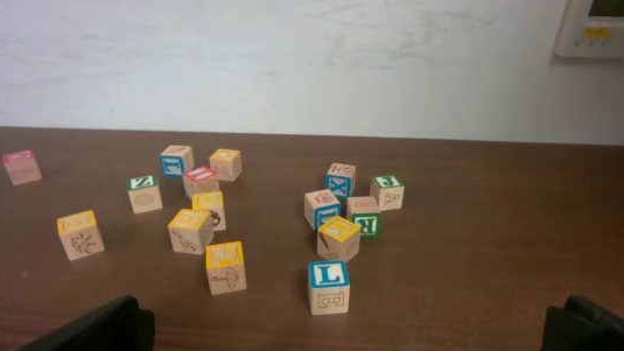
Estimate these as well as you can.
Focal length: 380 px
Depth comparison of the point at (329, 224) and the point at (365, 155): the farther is the point at (365, 155).
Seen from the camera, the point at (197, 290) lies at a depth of 0.337 m.
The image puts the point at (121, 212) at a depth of 0.446 m.
